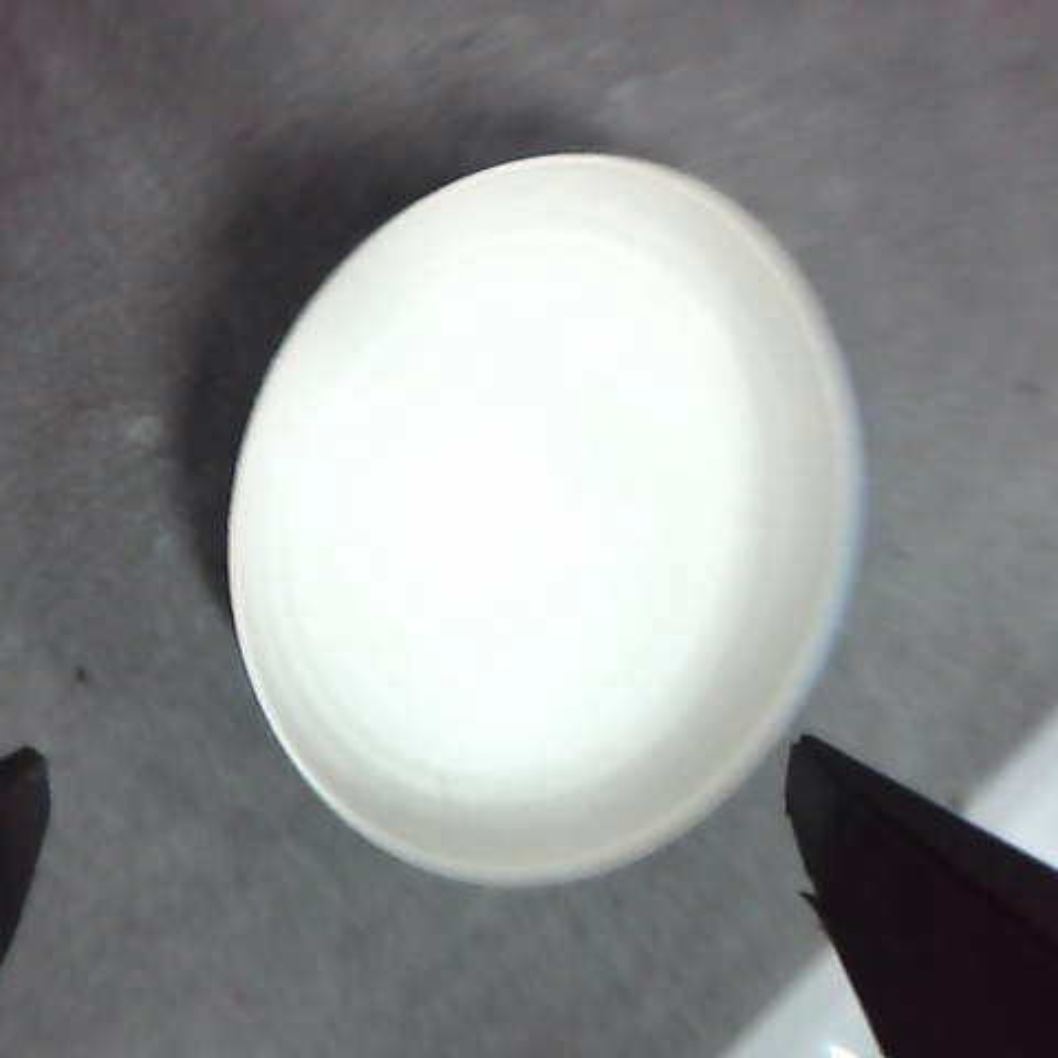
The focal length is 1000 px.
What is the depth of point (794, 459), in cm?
32.9
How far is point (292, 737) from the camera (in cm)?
27.0
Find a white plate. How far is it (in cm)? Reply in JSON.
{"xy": [549, 508], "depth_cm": 31.0}
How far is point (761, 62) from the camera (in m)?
0.33
